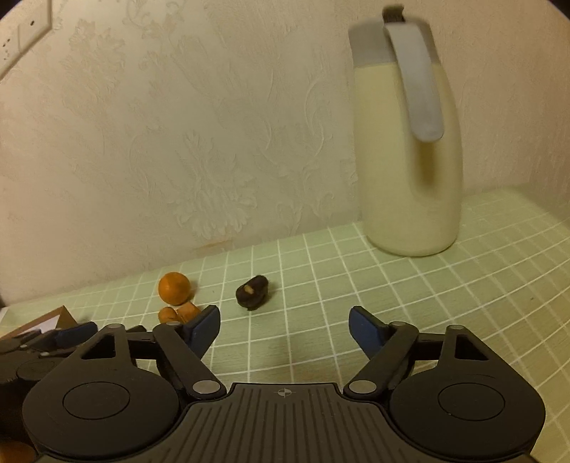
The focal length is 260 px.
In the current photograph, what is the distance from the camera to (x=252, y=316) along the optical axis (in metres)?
0.27

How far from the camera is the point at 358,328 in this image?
4.62 inches

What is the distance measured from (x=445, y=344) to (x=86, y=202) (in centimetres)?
49.5

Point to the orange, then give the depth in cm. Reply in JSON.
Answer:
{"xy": [174, 289], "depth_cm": 30.0}

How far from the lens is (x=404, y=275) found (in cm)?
26.9

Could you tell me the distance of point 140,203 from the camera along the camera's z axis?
0.37 meters

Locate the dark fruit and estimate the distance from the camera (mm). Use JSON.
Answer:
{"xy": [252, 293], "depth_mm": 267}

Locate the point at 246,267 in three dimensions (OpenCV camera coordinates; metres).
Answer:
(-0.050, 0.028, 0.352)

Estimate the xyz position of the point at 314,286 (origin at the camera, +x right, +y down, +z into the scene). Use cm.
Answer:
(3.3, 4.5, 29.1)

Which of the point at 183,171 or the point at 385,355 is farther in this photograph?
the point at 183,171

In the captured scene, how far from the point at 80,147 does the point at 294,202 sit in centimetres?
36.1

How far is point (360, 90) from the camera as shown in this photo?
23.2 cm

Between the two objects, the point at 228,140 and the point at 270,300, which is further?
the point at 228,140

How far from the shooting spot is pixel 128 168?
13.43 inches

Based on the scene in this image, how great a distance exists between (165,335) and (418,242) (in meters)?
0.27

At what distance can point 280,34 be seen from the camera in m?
0.27

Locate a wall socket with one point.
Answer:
(25, 36)

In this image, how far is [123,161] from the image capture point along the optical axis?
1.099 feet

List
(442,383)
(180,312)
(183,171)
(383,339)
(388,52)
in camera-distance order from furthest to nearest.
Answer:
1. (183,171)
2. (180,312)
3. (388,52)
4. (383,339)
5. (442,383)

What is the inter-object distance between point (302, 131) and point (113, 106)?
282 millimetres
